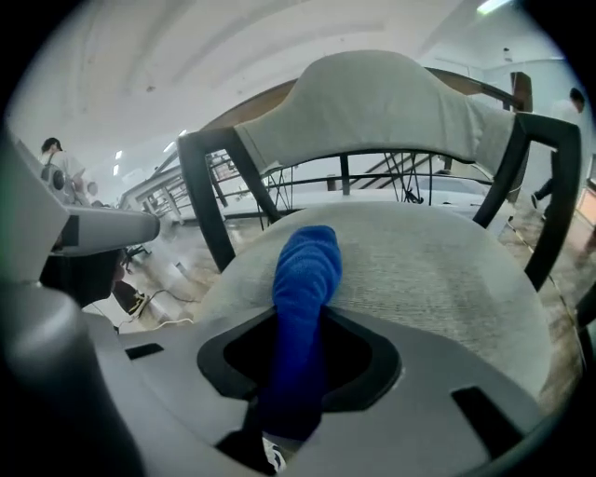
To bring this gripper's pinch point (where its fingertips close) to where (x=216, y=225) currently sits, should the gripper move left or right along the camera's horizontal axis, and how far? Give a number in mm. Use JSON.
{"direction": "left", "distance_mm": 117}

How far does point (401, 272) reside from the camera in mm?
119

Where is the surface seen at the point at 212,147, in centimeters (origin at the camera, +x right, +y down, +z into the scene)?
(-13.0, -13.6, 17.3)

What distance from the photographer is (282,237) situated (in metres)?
0.221

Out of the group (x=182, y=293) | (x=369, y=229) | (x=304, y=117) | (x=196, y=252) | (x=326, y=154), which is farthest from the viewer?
(x=196, y=252)

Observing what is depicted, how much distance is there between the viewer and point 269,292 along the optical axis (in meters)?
0.139

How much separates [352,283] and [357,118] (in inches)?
13.81

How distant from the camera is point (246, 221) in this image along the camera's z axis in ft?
4.598

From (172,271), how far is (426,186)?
222.5cm

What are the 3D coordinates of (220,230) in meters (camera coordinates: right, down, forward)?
(-0.121, -0.011, 0.201)

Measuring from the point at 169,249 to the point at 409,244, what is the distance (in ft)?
7.142

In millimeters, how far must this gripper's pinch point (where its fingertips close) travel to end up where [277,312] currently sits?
17

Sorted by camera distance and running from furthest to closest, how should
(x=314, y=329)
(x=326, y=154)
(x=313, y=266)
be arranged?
(x=326, y=154) → (x=313, y=266) → (x=314, y=329)

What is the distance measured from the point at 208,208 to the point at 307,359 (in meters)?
0.209

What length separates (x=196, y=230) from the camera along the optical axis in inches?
62.34

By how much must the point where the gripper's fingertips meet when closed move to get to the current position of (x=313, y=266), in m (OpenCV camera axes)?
(0.019, -0.030, 0.005)

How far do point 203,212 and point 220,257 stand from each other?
7.3 cm

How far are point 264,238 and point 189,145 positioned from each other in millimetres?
178

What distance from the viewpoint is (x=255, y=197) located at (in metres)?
0.277

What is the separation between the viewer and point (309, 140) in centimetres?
28.6

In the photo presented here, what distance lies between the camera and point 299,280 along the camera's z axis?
0.103 m

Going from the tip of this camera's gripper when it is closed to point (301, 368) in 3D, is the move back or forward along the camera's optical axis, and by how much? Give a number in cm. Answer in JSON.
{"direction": "back", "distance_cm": 3.6}

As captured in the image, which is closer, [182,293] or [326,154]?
[326,154]

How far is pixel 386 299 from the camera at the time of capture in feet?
0.338

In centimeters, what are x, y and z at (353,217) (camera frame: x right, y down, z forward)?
(9.1, -3.4, 22.4)

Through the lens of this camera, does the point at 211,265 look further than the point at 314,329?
Yes

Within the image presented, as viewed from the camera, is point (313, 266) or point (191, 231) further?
point (191, 231)
